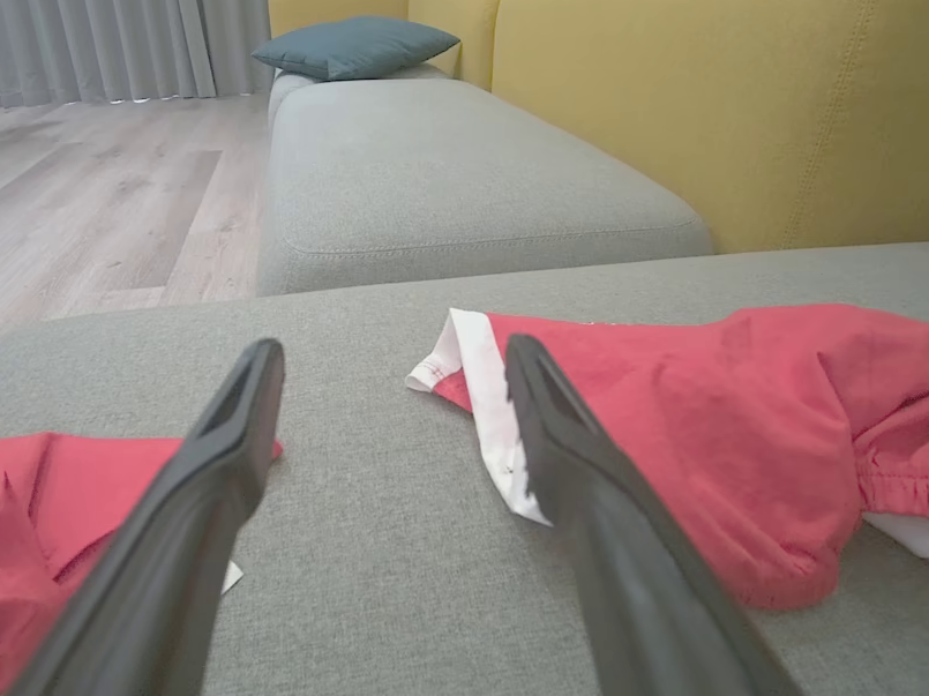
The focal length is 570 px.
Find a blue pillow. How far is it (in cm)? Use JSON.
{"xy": [354, 46], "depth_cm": 161.1}
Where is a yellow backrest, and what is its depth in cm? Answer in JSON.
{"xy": [785, 61], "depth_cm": 61.9}
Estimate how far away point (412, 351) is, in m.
0.367
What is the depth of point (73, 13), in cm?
316.5
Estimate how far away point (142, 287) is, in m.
1.272
